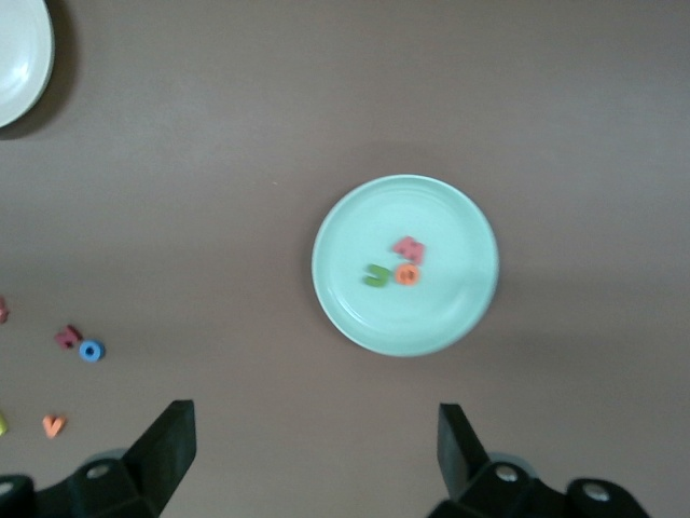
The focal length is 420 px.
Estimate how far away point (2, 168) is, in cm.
46.6
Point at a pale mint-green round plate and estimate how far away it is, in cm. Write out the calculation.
Location: (394, 318)
Endpoints: (312, 265), (498, 265)
Apparent span = 498 − 312 = 186 px
Real span ≈ 20.2 cm
Distance from the camera = focal length × real span / apparent span = 420 × 20.2 / 186 = 45.6 cm
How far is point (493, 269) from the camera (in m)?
0.453
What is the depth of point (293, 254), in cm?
47.7
